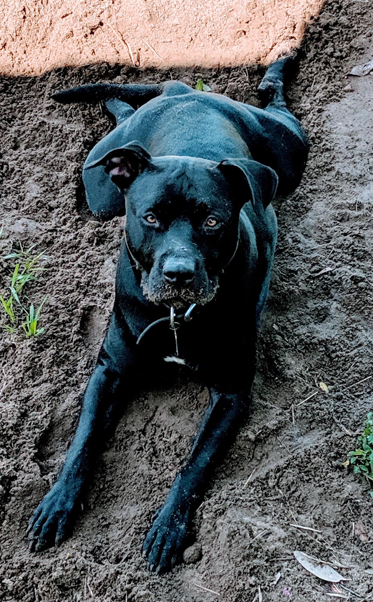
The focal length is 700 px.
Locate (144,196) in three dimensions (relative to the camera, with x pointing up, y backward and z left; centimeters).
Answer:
(42, -277, 17)

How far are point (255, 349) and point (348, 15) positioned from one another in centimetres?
281

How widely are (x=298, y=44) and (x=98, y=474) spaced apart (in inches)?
128

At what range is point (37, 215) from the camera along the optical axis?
4.14m

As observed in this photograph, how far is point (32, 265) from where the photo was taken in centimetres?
391

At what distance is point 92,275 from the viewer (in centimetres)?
389

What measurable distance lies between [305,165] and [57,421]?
2.17 m

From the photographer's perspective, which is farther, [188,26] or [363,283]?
[188,26]

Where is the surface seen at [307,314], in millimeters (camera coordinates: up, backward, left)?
(-73, -3736, -648)

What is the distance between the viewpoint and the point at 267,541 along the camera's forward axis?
2838mm

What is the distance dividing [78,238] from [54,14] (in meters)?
1.78

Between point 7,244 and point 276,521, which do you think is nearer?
point 276,521

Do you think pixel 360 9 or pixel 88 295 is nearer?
pixel 88 295

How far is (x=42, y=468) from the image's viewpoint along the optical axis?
10.3ft

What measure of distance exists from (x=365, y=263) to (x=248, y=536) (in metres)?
1.75

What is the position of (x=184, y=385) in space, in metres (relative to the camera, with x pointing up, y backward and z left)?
(-0.42, -3.47, 0.01)

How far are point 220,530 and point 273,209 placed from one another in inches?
76.2

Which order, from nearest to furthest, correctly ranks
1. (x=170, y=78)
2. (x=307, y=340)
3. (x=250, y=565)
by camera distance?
(x=250, y=565) → (x=307, y=340) → (x=170, y=78)

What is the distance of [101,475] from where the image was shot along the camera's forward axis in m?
3.15

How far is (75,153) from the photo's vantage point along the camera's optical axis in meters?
4.34

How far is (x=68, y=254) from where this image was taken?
3.99 meters

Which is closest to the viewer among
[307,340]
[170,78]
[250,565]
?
[250,565]

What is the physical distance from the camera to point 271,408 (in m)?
3.38
